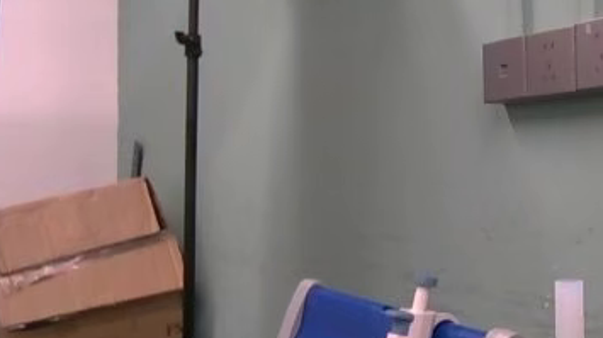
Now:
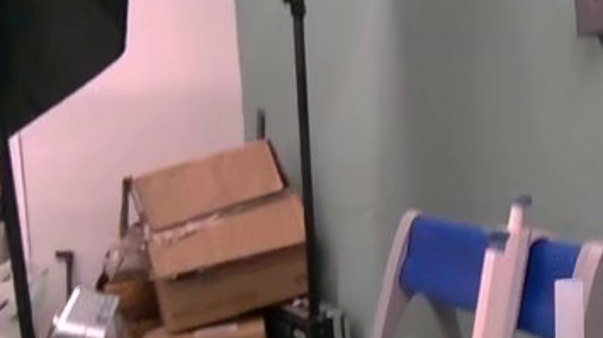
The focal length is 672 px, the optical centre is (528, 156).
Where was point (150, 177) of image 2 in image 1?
[2, 214]
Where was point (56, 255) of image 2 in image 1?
out of view
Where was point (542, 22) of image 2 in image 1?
[449, 84]
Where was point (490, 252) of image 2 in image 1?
[392, 333]
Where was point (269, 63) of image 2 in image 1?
[152, 95]
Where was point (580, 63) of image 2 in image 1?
[485, 128]
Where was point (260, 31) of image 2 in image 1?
[145, 60]
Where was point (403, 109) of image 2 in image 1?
[299, 157]
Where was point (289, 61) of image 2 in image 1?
[176, 95]
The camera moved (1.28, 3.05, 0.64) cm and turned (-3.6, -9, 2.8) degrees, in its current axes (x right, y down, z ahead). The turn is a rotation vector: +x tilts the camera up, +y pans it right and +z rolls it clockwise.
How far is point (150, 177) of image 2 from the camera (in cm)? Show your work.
Same point in image 1: (2, 214)
Lens distortion: too large to triangulate
Depth by eye ≈ 172.8 cm
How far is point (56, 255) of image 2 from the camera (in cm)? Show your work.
Same point in image 1: out of view, so can't triangulate
Depth by eye ≈ 226.2 cm
